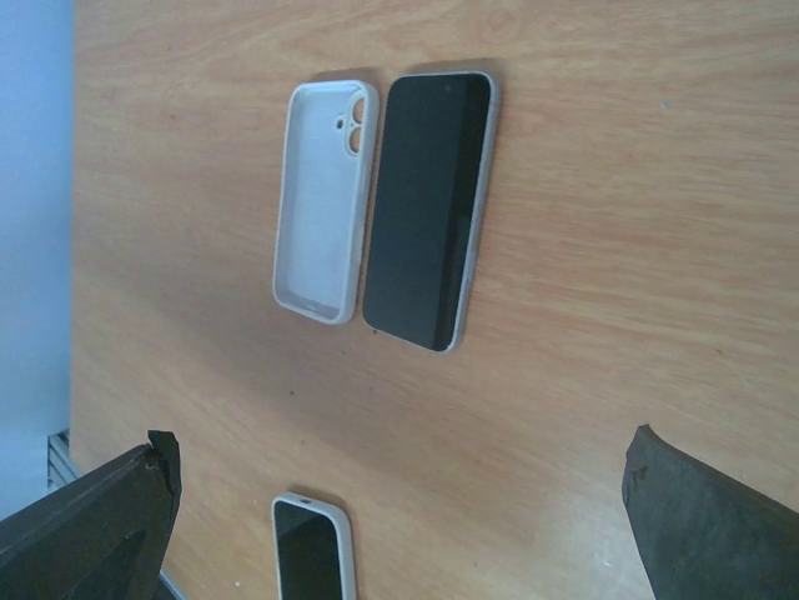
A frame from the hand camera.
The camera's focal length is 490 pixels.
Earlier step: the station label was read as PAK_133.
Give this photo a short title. Phones and Case on Wooden Table
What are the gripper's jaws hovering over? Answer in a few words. a wooden table
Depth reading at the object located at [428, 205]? ~26.8 cm
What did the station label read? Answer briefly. PAK_133
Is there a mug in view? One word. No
